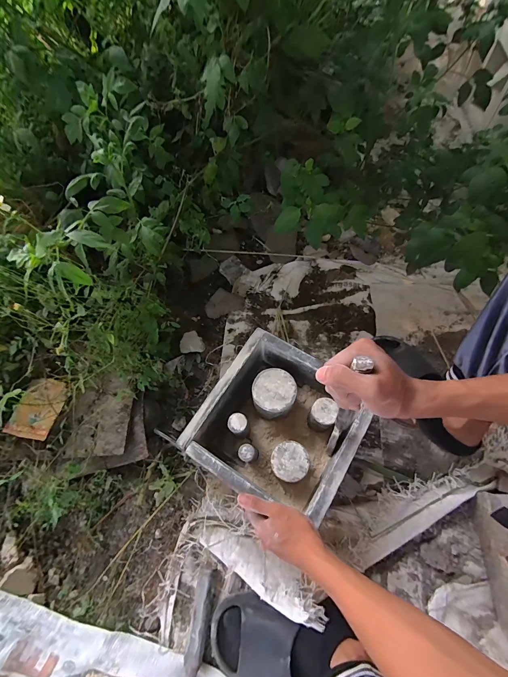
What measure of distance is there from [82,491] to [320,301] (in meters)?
0.614

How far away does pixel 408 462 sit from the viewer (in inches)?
23.65

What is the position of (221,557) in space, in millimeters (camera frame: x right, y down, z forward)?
(-54, 363, 525)

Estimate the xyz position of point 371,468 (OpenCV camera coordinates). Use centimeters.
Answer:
(22.4, 24.8, 60.5)

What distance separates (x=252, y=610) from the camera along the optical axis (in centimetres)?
48.2

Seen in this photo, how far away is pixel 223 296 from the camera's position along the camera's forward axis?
27.41 inches

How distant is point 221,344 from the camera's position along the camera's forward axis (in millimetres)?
707

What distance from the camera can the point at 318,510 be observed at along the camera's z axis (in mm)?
446

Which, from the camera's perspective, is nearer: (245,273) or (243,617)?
(243,617)

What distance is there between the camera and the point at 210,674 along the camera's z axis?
1.546 feet

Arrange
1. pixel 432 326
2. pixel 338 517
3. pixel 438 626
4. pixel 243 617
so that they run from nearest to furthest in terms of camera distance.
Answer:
pixel 438 626 < pixel 243 617 < pixel 338 517 < pixel 432 326

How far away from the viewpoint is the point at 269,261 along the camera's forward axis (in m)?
0.764

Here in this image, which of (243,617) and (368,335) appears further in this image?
(368,335)

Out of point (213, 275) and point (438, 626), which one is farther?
point (213, 275)

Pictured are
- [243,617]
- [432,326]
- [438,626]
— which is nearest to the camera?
[438,626]

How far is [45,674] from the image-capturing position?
477 mm

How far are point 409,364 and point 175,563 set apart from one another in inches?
22.09

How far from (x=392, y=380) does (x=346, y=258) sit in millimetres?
535

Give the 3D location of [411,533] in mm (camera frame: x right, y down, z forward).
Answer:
(268, 331, 537)

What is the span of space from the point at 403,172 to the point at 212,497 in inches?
34.86

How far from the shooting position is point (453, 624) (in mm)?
493

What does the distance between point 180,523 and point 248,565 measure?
0.136 metres

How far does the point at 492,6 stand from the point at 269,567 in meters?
1.135
